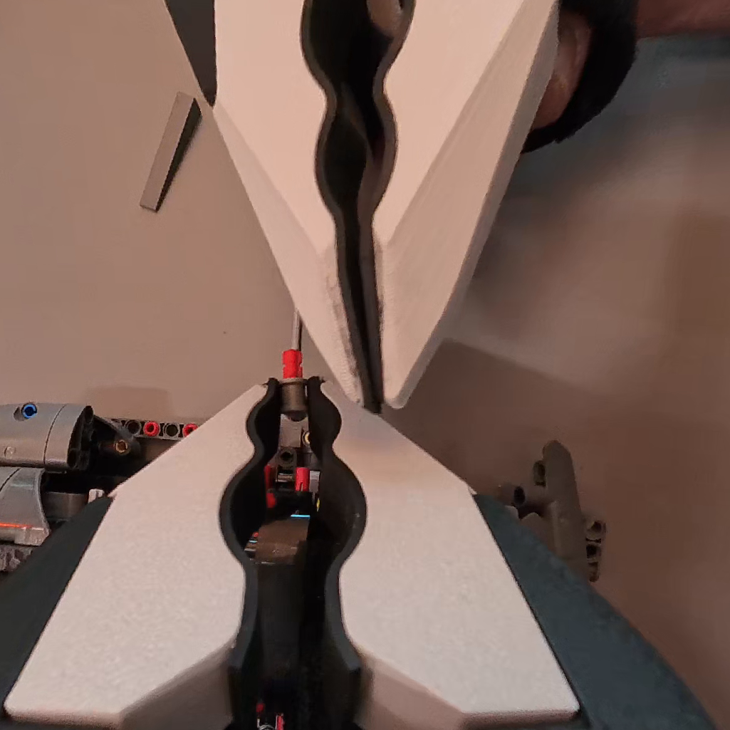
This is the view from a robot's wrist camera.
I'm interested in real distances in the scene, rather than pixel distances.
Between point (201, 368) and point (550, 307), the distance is 139 millimetres.
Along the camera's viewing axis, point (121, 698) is 57 millimetres out.
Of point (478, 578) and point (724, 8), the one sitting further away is point (724, 8).
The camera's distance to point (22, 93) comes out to 263 millimetres.
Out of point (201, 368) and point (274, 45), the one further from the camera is point (201, 368).
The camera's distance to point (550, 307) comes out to 235 millimetres.
